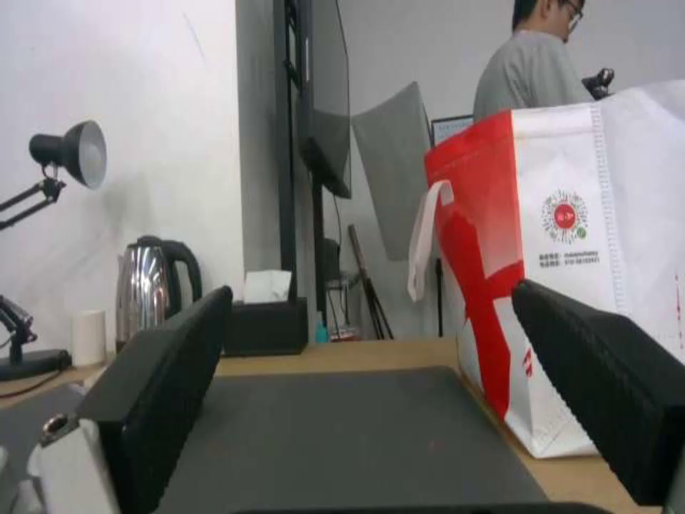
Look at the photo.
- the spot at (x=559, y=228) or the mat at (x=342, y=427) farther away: mat at (x=342, y=427)
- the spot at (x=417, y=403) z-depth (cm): 52.4
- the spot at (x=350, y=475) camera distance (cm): 36.4
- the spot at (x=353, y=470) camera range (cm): 37.2
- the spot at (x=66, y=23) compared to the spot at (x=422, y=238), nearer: spot at (x=422, y=238)
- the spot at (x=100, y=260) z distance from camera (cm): 100.8
